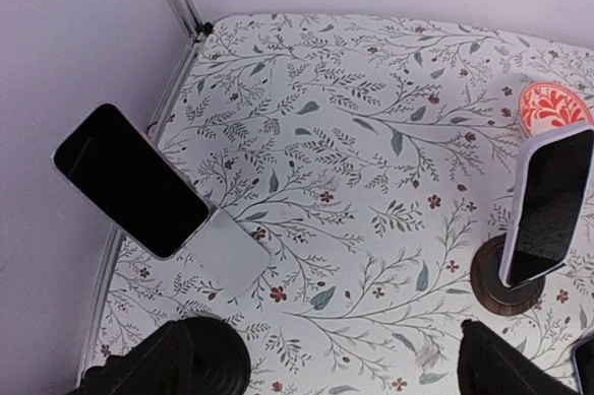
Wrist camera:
Input: Tell the distance of the fingers tips to the dark phone at (107, 158).
Output: 9.3 inches.
